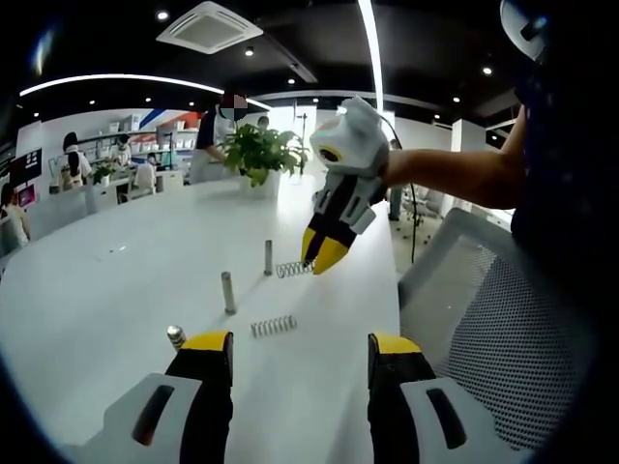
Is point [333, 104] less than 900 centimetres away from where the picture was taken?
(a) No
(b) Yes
b
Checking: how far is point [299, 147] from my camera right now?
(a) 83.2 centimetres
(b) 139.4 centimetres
a
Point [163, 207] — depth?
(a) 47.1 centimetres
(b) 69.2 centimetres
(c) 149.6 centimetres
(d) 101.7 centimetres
b
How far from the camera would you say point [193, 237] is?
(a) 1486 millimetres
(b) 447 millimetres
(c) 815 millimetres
b
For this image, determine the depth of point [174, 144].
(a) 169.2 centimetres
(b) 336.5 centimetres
b
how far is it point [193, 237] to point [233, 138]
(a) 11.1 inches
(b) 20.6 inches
b
